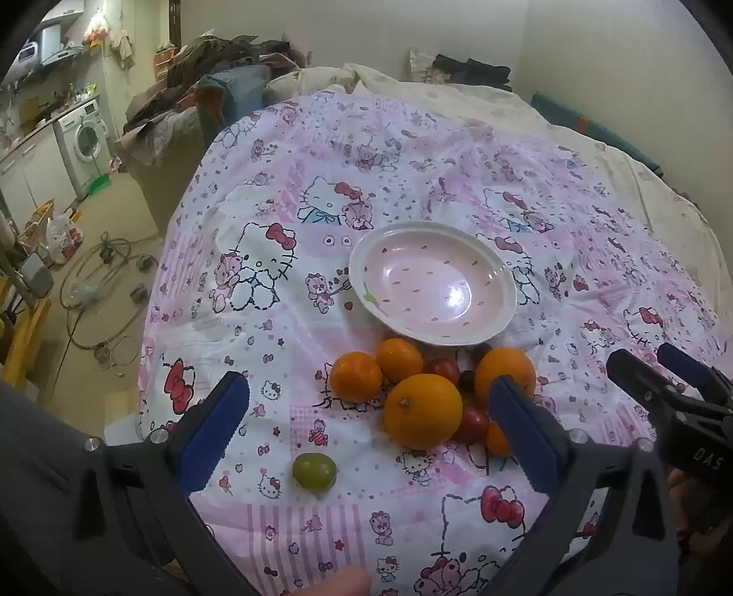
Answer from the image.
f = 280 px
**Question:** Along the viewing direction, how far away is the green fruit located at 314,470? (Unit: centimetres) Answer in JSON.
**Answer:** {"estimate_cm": 16.7}

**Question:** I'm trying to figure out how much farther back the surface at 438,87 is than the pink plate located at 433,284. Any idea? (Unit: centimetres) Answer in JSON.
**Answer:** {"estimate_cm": 74.8}

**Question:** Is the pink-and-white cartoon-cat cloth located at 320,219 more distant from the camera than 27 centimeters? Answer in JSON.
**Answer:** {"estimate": true}

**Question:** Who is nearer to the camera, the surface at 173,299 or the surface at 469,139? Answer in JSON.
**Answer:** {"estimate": "surface at 173,299"}

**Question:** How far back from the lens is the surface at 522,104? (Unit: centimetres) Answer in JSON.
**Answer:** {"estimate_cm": 98.7}

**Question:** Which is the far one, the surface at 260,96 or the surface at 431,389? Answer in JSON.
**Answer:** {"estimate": "surface at 260,96"}

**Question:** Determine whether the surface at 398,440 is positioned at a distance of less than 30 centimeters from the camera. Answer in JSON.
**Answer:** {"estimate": true}

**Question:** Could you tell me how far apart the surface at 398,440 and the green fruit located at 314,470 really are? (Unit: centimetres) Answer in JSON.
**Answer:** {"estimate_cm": 6.8}

